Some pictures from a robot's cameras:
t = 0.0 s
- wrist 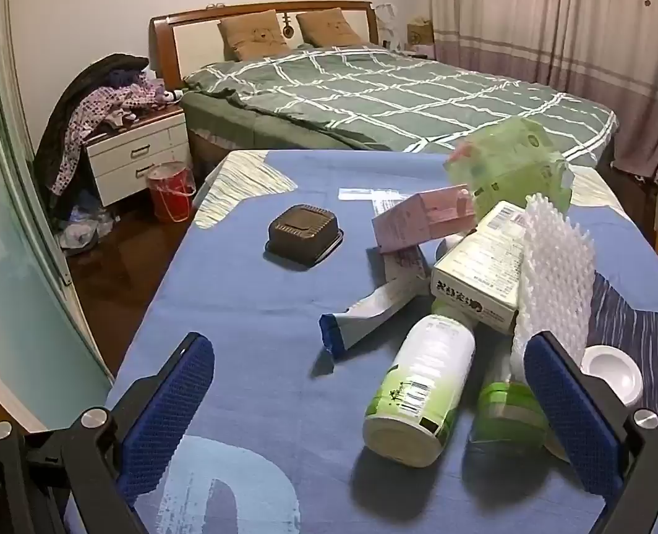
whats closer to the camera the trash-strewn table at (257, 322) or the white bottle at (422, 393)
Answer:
The white bottle
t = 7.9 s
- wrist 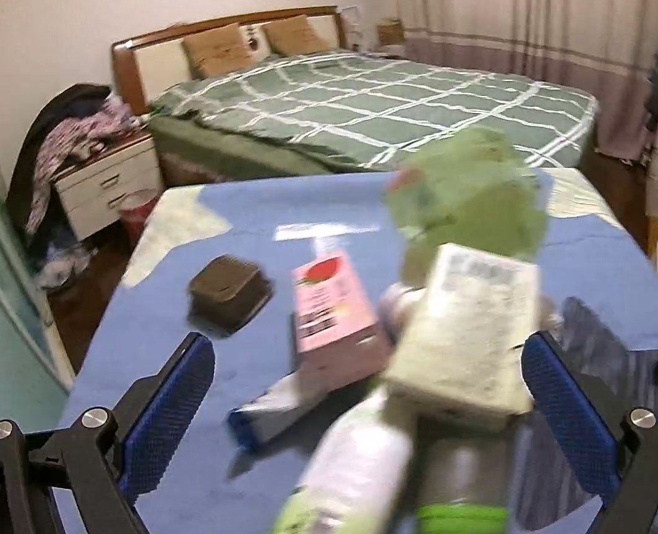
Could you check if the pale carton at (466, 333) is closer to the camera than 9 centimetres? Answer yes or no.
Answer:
No
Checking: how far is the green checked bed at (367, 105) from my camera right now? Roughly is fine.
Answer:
152 centimetres
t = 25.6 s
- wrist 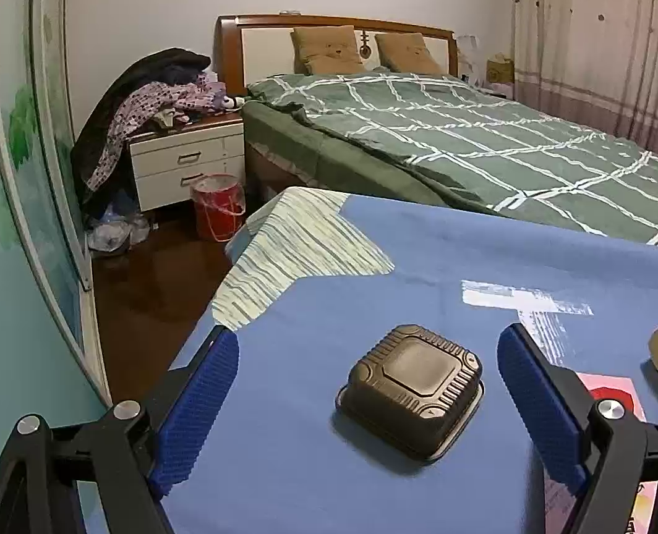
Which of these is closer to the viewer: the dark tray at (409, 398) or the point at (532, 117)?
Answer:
The dark tray at (409, 398)
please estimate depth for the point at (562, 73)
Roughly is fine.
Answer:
240 centimetres
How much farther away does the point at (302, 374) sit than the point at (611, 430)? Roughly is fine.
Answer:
17 centimetres
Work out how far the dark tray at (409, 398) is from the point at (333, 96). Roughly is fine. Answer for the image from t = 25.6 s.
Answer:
179 centimetres
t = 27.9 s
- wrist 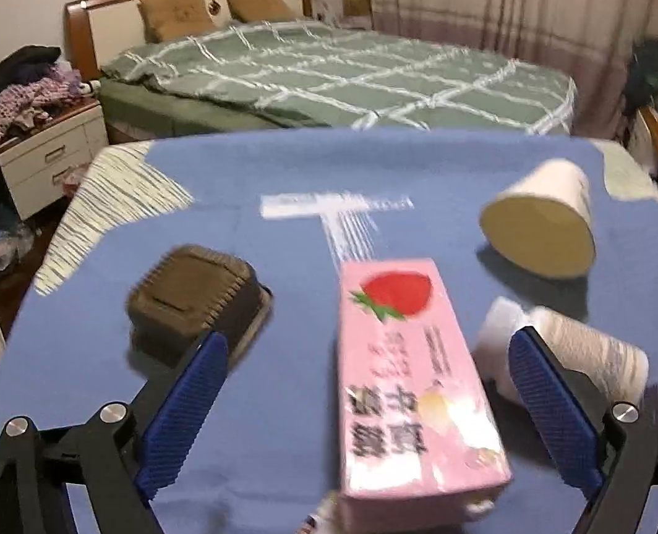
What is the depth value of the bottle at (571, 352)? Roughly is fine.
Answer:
13 centimetres
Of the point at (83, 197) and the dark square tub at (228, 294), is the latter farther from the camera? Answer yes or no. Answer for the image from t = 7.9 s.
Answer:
No
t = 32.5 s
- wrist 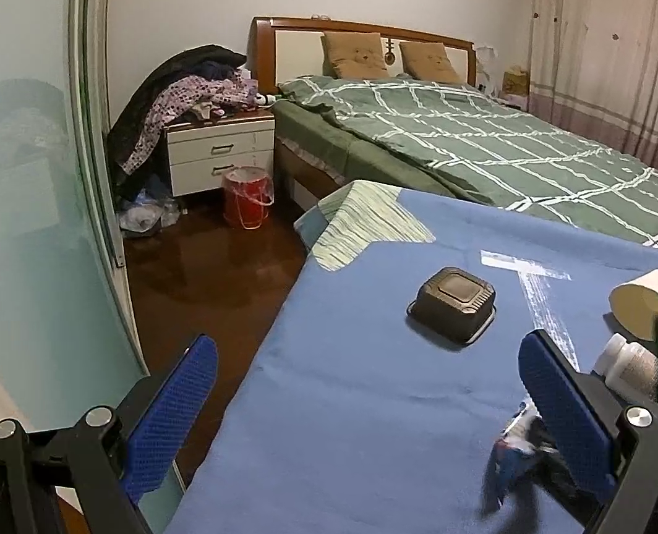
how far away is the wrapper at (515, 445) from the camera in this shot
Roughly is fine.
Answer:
20 centimetres
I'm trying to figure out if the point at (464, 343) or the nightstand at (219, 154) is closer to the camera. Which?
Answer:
The point at (464, 343)
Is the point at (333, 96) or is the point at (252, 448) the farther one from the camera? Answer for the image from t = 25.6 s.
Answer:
The point at (333, 96)
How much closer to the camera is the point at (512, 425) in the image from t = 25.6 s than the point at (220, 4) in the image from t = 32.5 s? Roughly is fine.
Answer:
153 centimetres
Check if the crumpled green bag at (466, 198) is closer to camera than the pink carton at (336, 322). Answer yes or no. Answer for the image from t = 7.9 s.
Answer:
No
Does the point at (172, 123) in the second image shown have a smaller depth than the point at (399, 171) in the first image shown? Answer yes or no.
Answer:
No
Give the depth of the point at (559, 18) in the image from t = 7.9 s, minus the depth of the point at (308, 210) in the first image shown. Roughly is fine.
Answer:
160 centimetres
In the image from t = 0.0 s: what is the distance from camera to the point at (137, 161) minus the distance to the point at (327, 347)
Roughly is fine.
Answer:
147 centimetres
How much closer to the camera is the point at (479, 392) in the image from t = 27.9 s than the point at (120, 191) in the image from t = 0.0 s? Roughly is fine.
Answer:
165 centimetres
